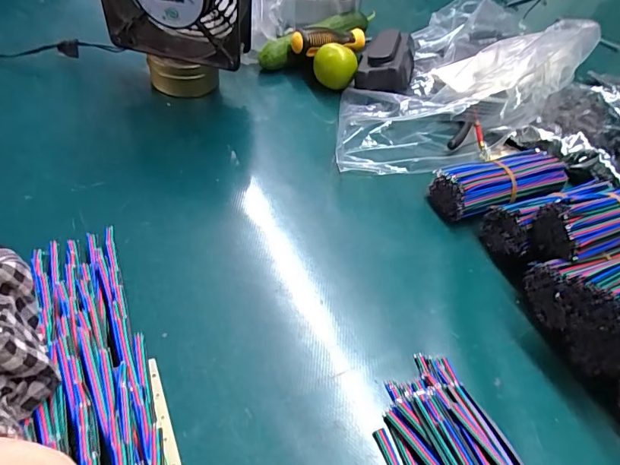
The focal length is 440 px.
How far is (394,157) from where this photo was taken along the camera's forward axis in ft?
1.257

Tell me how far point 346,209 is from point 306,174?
0.049 metres

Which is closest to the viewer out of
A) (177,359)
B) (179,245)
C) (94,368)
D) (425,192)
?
(94,368)

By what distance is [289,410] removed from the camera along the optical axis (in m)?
0.239

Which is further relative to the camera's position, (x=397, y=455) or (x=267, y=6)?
(x=267, y=6)

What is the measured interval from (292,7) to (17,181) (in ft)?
1.077

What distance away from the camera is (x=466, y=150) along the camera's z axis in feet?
1.343

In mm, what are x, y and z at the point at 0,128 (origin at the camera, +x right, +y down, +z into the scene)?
(-256, -86, 364)

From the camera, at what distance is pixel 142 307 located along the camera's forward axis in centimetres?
27.0

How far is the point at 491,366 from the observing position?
0.886 ft

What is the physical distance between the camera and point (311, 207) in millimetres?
342

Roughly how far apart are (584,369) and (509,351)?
45 mm

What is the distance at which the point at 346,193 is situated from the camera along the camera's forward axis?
1.178 ft

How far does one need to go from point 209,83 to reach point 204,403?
0.293m

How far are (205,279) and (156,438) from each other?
11.5cm

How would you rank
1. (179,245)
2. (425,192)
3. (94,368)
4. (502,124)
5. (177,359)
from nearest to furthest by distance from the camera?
1. (94,368)
2. (177,359)
3. (179,245)
4. (425,192)
5. (502,124)

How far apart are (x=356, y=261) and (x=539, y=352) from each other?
0.429ft

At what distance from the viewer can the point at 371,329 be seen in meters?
0.277

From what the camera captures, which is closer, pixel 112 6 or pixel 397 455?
pixel 397 455

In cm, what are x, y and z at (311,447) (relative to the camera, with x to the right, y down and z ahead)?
(0.1, 11.2, 22.8)

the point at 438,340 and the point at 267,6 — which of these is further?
the point at 267,6

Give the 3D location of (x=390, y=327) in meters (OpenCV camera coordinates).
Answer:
(0.051, 0.060, 0.279)

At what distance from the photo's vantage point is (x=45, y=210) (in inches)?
12.36
